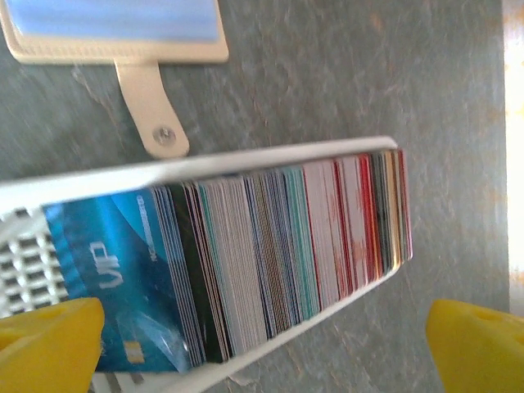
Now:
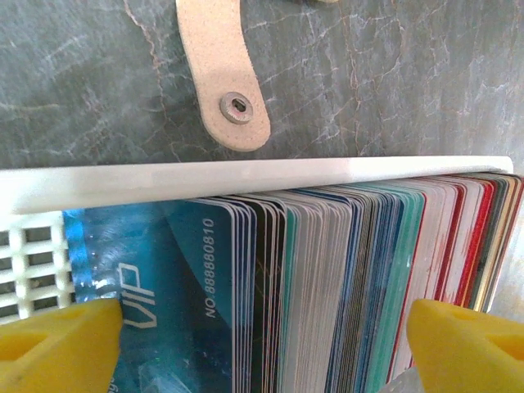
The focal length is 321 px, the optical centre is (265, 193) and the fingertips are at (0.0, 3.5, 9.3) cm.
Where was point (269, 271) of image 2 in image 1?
[195, 222]
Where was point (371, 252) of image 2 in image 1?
[269, 208]
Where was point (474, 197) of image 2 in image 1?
[351, 166]
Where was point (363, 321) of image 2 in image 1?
[279, 258]
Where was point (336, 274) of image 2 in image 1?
[244, 223]
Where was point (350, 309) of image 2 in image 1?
[265, 249]
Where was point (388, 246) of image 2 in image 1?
[282, 203]
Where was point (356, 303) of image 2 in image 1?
[269, 245]
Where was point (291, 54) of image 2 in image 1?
[204, 98]
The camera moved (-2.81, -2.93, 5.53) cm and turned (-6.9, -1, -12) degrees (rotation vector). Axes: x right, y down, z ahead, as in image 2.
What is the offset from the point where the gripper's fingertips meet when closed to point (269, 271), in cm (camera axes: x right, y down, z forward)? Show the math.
Same point in image 1: (195, 222)
Lens distortion: small
With the camera's turn undone = (195, 222) rotated by (6.9, 1, 12) degrees = (200, 169)
Shift in y = 169 − 271 = -102 px
Pixels from centre = 169 − 193 = -24 px
Depth = (focal length × move down − pixels from centre × move ahead) / shift = (321 × (-2.93) − (-24) × 5.53) / (-102) = (-940.53 − (-132.72)) / (-102) = -807.81 / (-102) = 7.9 cm
Right of the camera = (x − centre x) × depth / focal length = (269 − 265) × 7.9 / 321 = 0.1 cm
Down from the camera = (y − centre y) × depth / focal length = (271 − 193) × 7.9 / 321 = 1.9 cm
Offset = (right, down, depth) − fingertips = (0.1, 1.9, 7.9) − (0.0, 3.5, 9.3) = (0.1, -1.6, -1.4) cm
Would closing now pinch that exact spot? no
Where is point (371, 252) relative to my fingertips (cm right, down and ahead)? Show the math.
Same point in image 1: (269, 208)
Lens distortion: small
With the camera's turn undone = (269, 208) rotated by (6.9, 1, 12) degrees = (275, 171)
Shift in x = 275 − 371 = -96 px
Pixels from centre = 275 − 265 = 10 px
Depth = (focal length × move right − pixels from centre × move ahead) / shift = (321 × (-2.81) − 10 × 5.53) / (-96) = (-902.01 − 55.3) / (-96) = -957.31 / (-96) = 10.0 cm
Right of the camera = (x − centre x) × depth / focal length = (371 − 265) × 10.0 / 321 = 3.3 cm
Down from the camera = (y − centre y) × depth / focal length = (252 − 193) × 10.0 / 321 = 1.8 cm
Offset = (right, down, depth) − fingertips = (3.3, 1.8, 10.0) − (0.0, 3.5, 9.3) = (3.3, -1.7, 0.7) cm
Would closing now pinch that exact spot? maybe
